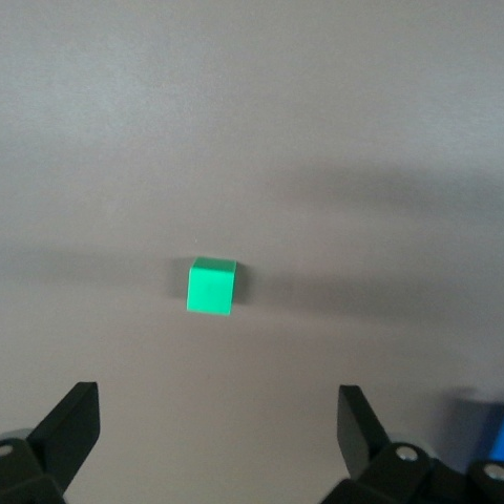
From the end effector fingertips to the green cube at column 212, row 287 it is 0.16m.
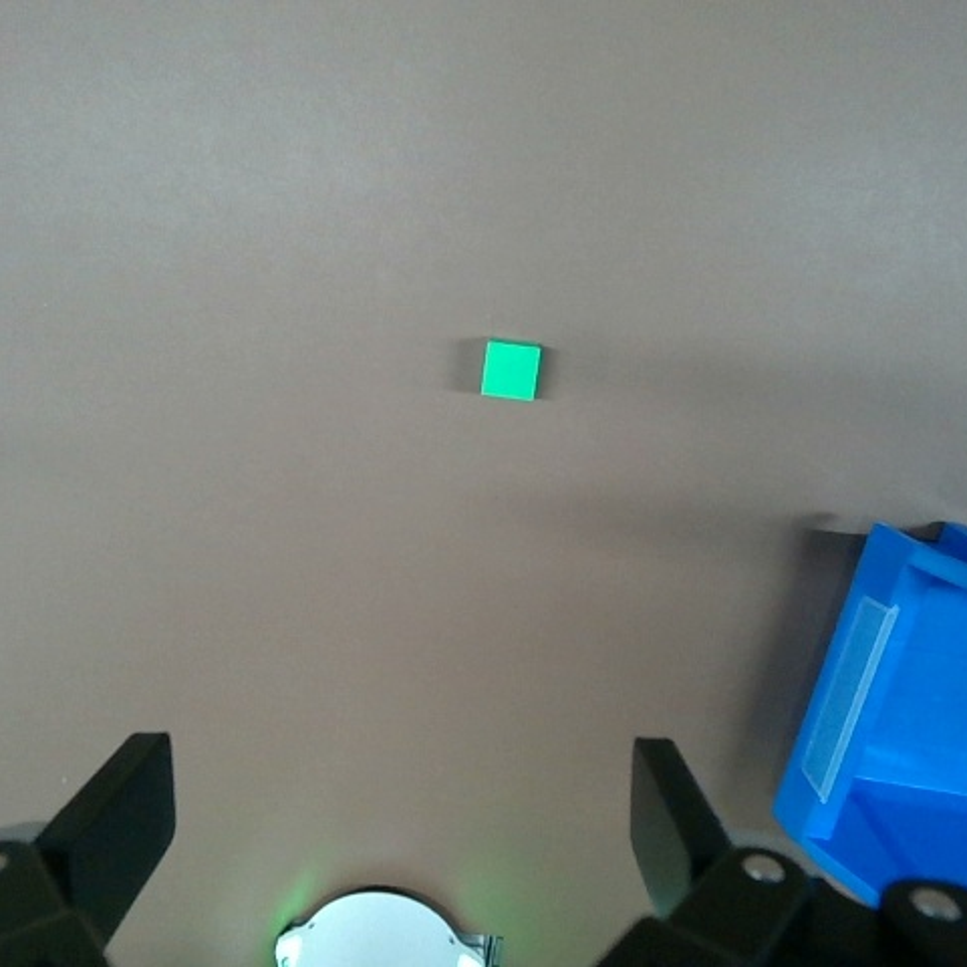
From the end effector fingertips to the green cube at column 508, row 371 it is 0.39m.
